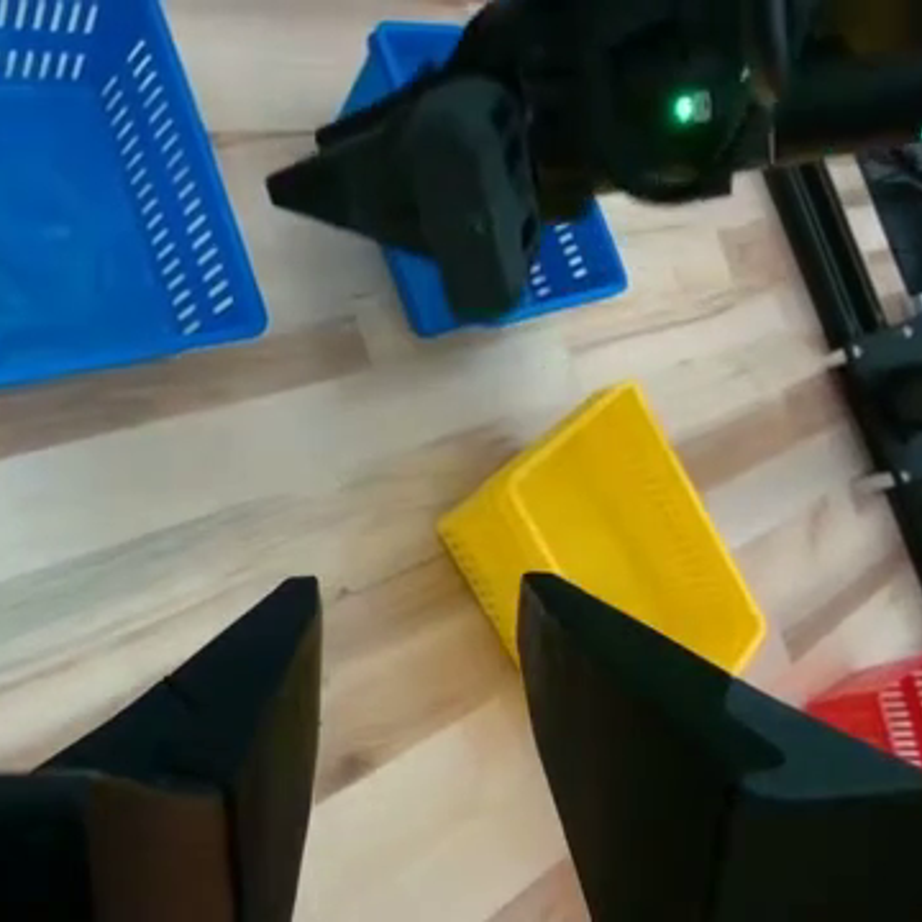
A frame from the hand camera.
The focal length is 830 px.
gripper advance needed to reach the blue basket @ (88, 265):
10 in
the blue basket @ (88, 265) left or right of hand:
Left
